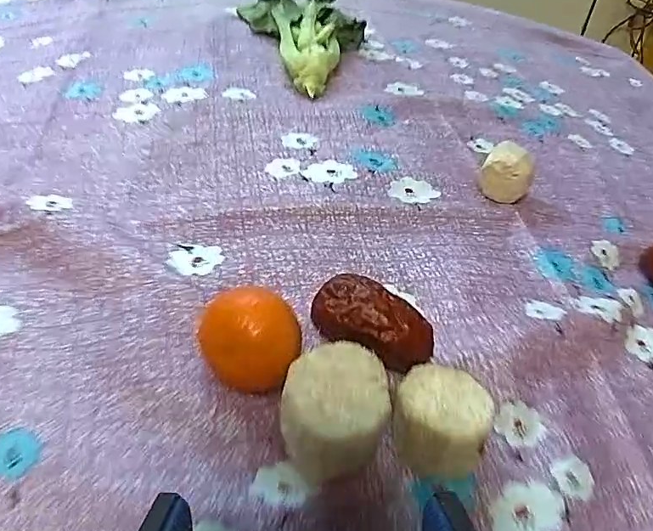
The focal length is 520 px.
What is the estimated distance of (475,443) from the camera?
148 mm

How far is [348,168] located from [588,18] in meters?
1.349

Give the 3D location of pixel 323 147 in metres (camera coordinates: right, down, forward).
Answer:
(-0.002, -0.066, 0.288)

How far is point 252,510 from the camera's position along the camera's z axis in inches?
5.61

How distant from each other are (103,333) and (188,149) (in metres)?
0.126

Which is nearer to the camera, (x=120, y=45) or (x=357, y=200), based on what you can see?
(x=357, y=200)

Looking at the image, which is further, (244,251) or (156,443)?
(244,251)

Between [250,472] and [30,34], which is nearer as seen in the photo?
[250,472]

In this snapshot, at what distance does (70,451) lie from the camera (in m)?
0.146

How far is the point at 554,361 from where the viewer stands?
0.196m

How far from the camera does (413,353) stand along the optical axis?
17.3 cm

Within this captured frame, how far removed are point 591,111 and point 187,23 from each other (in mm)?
359

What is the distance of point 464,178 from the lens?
11.26 inches

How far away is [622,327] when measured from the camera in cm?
22.0

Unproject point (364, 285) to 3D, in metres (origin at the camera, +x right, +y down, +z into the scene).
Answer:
(0.013, 0.007, 0.183)

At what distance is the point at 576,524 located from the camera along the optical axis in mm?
149

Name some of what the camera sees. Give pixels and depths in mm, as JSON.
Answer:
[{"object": "round orange mandarin", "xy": [249, 338], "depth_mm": 158}, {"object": "wrinkled red date", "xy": [372, 319], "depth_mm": 174}, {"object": "worktop", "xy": [77, 255], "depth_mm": 205}]

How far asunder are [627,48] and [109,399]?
157.2 cm
